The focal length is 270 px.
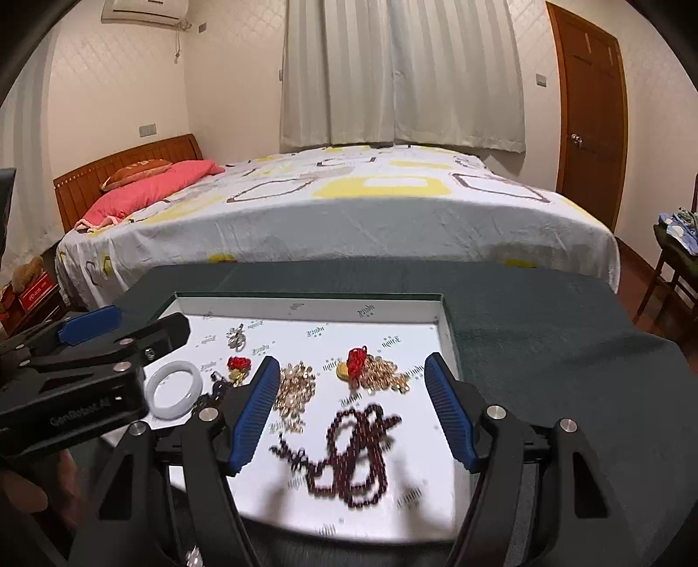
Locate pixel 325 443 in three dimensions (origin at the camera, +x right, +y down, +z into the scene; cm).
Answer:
(-1.9, 10.7, 16.9)

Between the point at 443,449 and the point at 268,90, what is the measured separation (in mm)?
2144

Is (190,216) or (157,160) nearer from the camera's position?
(190,216)

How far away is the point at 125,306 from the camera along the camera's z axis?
1.176 feet

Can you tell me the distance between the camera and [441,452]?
0.507 ft

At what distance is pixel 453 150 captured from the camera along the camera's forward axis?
1469 millimetres

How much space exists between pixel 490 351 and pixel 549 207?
1.225 feet

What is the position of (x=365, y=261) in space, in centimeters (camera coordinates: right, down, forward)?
(2.1, -5.1, 42.7)

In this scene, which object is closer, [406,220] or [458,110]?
[406,220]

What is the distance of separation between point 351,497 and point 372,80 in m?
1.874

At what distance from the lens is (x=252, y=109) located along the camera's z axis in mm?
1544

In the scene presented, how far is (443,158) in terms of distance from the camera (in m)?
1.032

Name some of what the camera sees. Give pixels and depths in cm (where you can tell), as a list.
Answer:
- shallow white tray (305, 305): 27.4 cm
- red-knot gold pendant (371, 369): 21.9 cm
- white jade bangle (174, 388)
- dark red bead necklace (354, 453)
- cloth-covered table (545, 340): 22.5 cm

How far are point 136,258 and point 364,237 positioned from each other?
0.633m

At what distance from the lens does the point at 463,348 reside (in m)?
0.235

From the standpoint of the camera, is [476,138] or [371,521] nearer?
[371,521]

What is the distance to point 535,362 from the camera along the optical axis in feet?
0.672

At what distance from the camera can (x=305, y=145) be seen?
1614 mm
